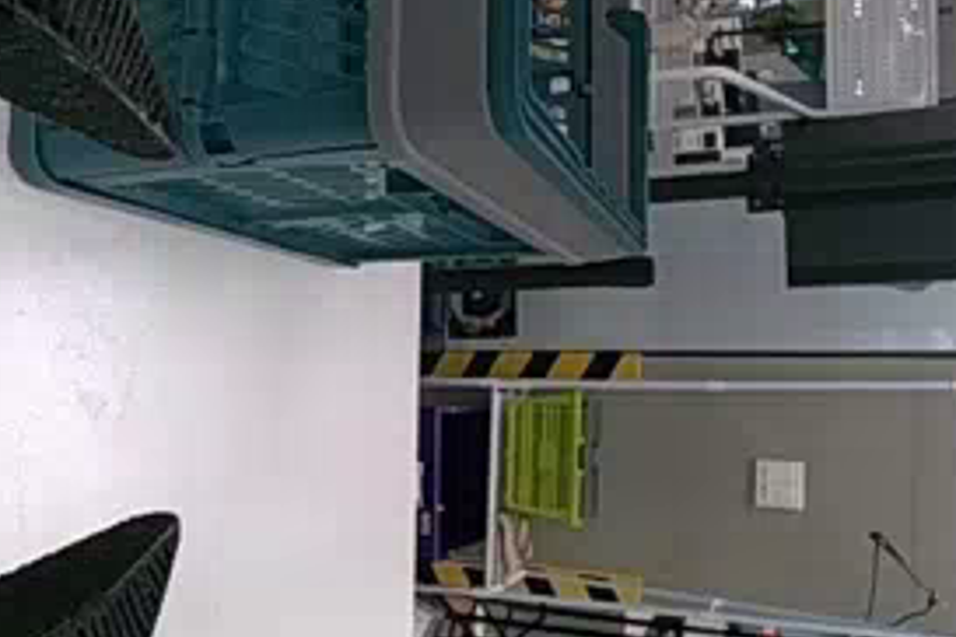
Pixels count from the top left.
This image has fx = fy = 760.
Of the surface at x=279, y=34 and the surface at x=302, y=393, the surface at x=279, y=34 is higher.
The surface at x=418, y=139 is 200 mm above the table.
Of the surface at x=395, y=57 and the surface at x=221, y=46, the surface at x=221, y=46 is lower.
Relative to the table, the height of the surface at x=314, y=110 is 157 mm.
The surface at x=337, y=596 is 0 mm above the table.
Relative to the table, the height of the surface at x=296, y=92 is 146 mm.
